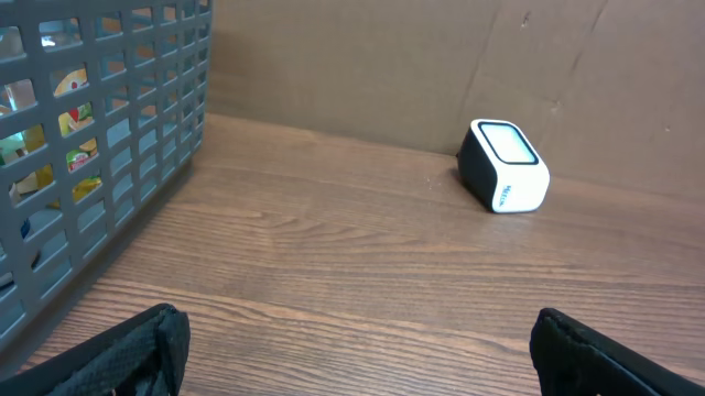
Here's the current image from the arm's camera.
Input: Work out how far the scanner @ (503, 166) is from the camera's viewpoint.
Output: Roughly 461 millimetres.
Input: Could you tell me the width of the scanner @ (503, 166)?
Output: Roughly 107 millimetres.
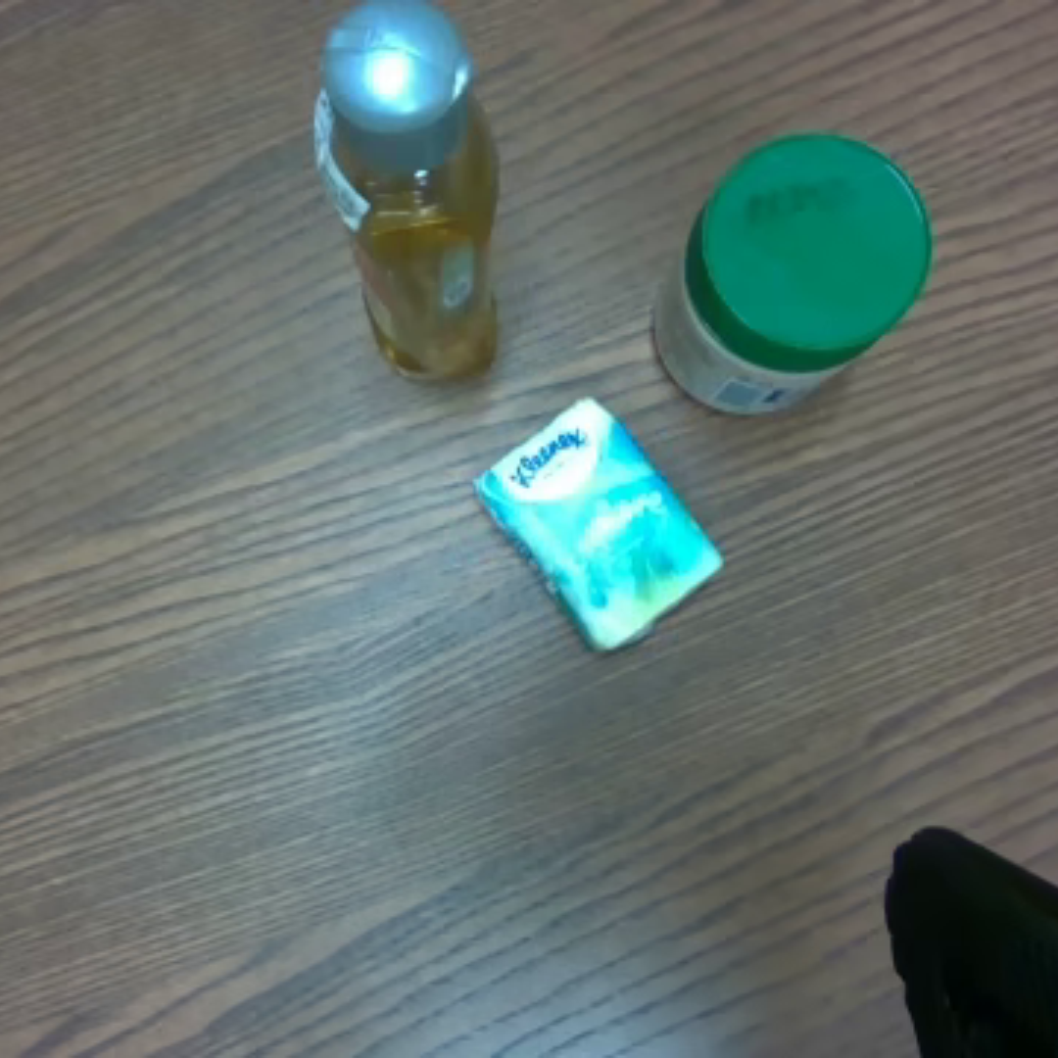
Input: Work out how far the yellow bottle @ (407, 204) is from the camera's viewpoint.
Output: Roughly 227 millimetres.
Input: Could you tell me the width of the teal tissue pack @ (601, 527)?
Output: Roughly 51 millimetres.
